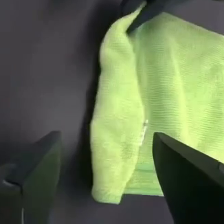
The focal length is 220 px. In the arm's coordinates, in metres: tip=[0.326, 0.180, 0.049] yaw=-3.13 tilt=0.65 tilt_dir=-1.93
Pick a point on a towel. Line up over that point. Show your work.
Towel: pixel (197, 93)
Where the gripper would land: (81, 144)
Error right in the image ≈ 0.102 m
Error up in the image ≈ 0.045 m
Image right, in the arm's axes = (cos(yaw), sin(yaw)) = (cos(-3.13), sin(-3.13)) = (-1.000, -0.012)
Image up, in the arm's axes = (-sin(yaw), cos(yaw)) = (0.012, -1.000)
Move = error right × image right + error up × image up = 0.102 × (-1.000, -0.012) + 0.045 × (0.012, -1.000) = (-0.101, -0.046) m
Goal = tip + move = (0.326, 0.180) + (-0.101, -0.046) = (0.225, 0.134) m
Distance to move = √((-0.101)² + (-0.046)²) = 0.111 m
Already lined up (within 0.02 m)? 0.111 ≥ 0.02, so no
